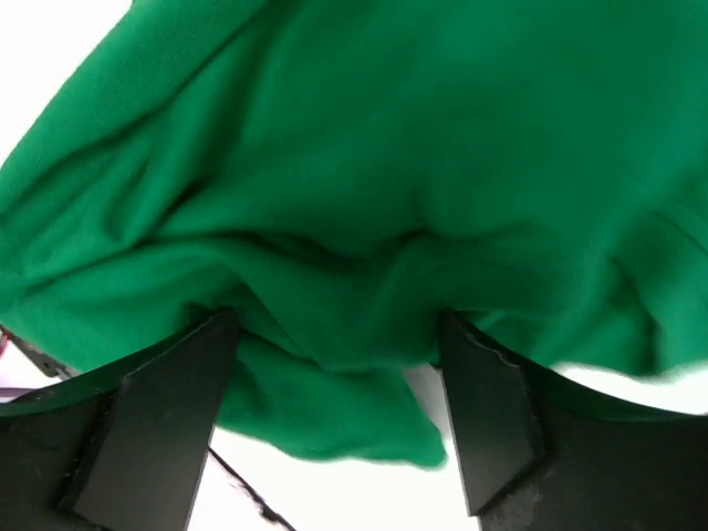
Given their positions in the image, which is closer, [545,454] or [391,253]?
[545,454]

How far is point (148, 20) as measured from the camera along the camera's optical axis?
0.343 feet

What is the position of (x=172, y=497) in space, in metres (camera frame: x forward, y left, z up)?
(0.099, 0.042, -0.052)

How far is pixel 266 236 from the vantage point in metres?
0.139

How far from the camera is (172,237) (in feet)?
0.443

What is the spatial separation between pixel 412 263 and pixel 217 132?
70 mm

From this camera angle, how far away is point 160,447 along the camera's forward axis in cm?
9.3

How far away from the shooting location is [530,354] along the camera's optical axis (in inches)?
5.67

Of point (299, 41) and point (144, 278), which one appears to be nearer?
point (299, 41)

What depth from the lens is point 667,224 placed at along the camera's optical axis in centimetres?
11.0

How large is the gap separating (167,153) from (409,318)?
0.090m

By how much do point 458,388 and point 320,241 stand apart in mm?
62

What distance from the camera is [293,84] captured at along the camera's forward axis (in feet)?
0.391

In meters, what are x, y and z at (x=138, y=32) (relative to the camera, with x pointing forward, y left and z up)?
(0.105, 0.053, 0.059)

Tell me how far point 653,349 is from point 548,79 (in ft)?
0.294

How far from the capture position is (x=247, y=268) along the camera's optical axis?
0.136 metres

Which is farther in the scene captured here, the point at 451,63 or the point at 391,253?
the point at 391,253

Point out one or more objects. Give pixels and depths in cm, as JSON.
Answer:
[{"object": "green cloth", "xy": [376, 166], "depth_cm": 12.6}]
